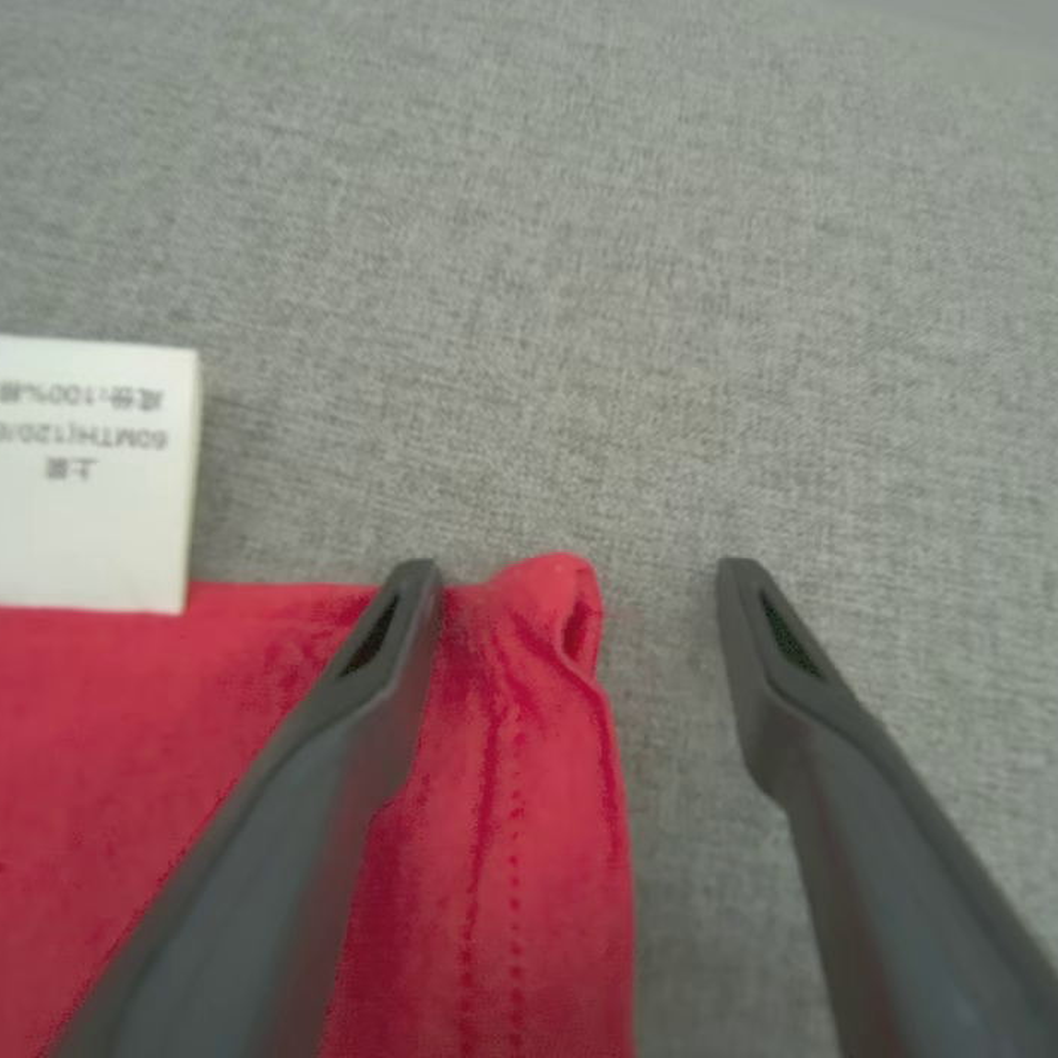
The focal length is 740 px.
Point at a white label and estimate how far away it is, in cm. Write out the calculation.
Location: (76, 423)
Edges: (62, 607), (83, 342)
Size in the image = sqrt((83 - 62)**2 + (607 - 342)**2) = 266 px
Actual size ~ 3.3 cm
Distance = focal length * actual size / size in the image = 740 * 3.3 / 266 = 9.2 cm
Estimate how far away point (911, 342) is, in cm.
12.9
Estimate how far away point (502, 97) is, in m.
0.139
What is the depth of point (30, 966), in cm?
7.7
